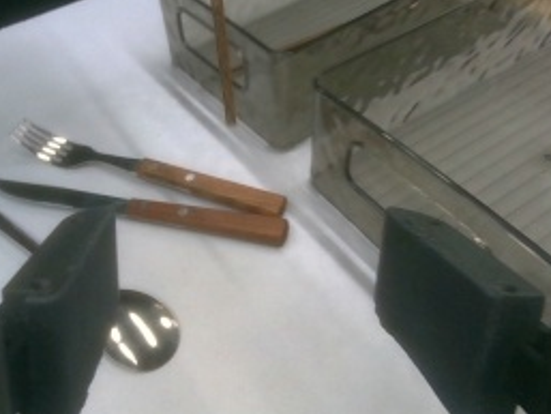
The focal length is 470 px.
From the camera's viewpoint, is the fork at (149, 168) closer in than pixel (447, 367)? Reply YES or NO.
NO
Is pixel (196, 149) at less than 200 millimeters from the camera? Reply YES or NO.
NO
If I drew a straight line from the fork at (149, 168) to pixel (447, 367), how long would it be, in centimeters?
24.3
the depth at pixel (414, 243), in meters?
0.091
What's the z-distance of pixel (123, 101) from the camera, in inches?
13.9
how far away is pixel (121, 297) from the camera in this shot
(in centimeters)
24.6
